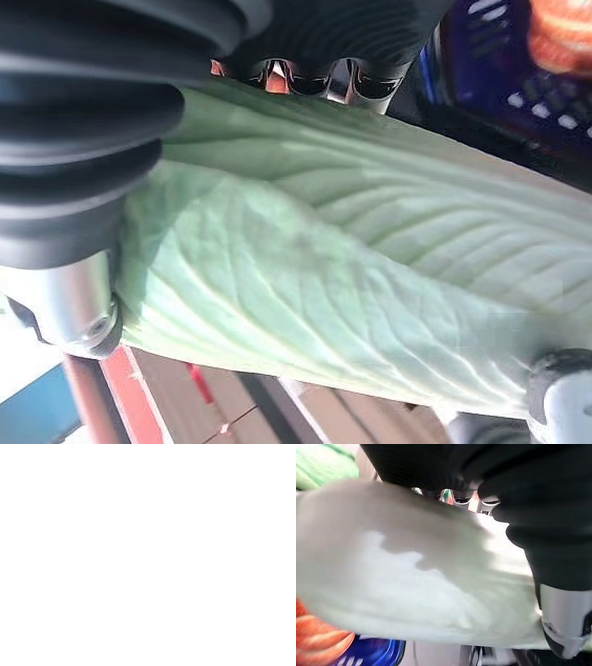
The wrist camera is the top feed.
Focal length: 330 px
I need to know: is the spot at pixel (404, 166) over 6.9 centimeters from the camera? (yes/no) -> Yes
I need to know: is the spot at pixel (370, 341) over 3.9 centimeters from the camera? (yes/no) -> Yes
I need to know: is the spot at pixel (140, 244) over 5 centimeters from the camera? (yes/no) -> Yes
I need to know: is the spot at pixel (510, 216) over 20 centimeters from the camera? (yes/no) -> No
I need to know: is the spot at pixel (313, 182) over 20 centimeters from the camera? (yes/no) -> No
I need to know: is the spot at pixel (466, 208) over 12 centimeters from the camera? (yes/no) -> No
